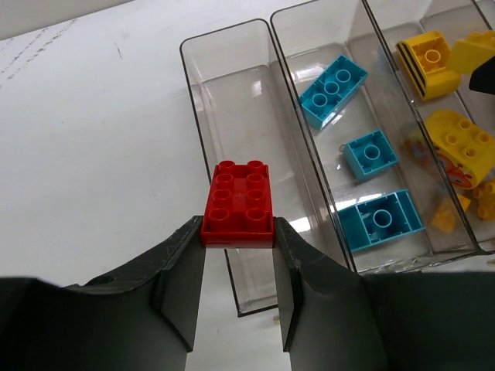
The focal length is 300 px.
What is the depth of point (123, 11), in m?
0.348
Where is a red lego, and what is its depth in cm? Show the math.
Pixel: (237, 220)
Endpoints: (206, 204), (271, 204)
Apparent span = 271 - 206 = 65 px
Real span ~ 3.1 cm
Distance from the camera = focal length * real span / apparent span = 300 * 3.1 / 65 = 14.3 cm
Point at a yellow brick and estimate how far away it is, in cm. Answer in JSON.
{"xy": [472, 50], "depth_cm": 21.9}
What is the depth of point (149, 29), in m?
0.337
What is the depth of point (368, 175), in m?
0.248
